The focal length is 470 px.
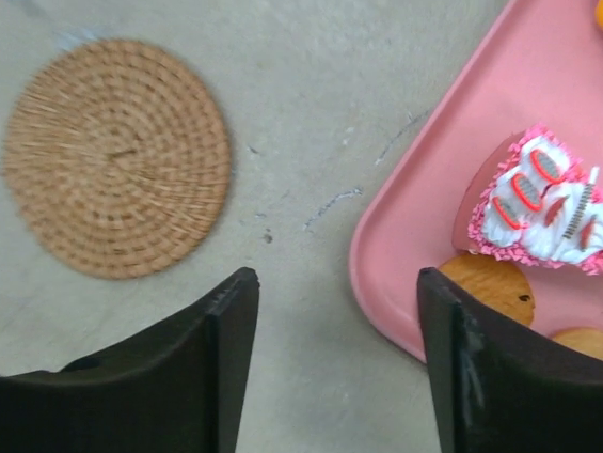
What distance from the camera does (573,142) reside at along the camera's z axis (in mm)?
172

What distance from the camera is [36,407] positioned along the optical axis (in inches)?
1.87

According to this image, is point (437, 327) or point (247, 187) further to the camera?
point (247, 187)

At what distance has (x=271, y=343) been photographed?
0.196 metres

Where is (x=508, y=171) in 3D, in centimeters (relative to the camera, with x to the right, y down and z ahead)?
(6.6, -1.8, 14.3)

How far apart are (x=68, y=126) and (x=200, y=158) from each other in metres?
0.060

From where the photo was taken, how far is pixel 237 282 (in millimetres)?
126

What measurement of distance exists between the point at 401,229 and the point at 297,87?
0.072 metres

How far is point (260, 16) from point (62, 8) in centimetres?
8.7

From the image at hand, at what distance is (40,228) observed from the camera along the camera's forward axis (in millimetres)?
208

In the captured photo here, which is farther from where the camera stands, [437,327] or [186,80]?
[186,80]

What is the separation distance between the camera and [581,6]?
17.0 cm

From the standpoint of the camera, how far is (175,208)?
0.195m

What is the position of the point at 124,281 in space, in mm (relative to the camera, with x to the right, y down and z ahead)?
(-75, 24, 206)

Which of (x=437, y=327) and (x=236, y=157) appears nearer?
(x=437, y=327)

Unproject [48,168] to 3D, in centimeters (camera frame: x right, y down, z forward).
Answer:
(-10.7, -2.5, 20.6)

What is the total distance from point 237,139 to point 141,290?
7.6cm

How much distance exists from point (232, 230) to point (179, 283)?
3.2cm

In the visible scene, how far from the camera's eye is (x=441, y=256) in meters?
0.181

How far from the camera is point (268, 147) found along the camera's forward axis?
0.194 m

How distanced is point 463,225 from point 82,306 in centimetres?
16.3
